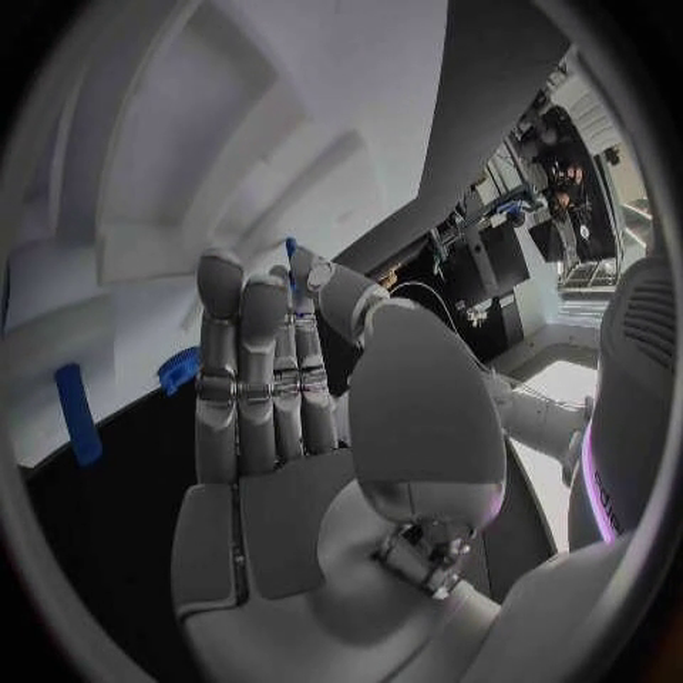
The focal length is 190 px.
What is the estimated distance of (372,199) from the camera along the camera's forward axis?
153mm

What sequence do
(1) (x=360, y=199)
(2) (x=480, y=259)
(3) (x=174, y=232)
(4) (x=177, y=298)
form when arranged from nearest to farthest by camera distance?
(3) (x=174, y=232) → (4) (x=177, y=298) → (1) (x=360, y=199) → (2) (x=480, y=259)

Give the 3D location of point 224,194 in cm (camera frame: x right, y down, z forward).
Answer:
(-4.7, -4.9, 6.3)

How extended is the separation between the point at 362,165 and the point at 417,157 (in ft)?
0.20

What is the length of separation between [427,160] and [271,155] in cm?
15.6

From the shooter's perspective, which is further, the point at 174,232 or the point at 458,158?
the point at 458,158

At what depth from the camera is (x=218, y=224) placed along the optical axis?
0.246ft

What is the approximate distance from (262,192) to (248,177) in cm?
1.3

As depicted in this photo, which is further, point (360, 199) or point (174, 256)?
point (360, 199)

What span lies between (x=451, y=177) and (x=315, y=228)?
21.6 centimetres

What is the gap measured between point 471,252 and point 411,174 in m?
1.12

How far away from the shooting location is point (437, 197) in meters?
0.26

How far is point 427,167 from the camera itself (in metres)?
0.15

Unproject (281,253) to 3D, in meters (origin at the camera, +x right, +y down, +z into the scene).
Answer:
(-0.045, -0.056, 0.144)

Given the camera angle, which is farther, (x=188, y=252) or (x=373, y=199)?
(x=373, y=199)

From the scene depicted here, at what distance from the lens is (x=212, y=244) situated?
8.4 centimetres

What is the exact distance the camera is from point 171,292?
0.293ft

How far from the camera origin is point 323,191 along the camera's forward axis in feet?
0.34

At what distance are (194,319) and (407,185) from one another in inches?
8.95

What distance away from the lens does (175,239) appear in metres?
0.06

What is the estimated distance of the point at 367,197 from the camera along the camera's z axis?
143mm

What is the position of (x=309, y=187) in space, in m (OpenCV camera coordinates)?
(-0.016, -0.069, 0.094)

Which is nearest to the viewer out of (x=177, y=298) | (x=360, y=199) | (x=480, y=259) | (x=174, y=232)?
(x=174, y=232)
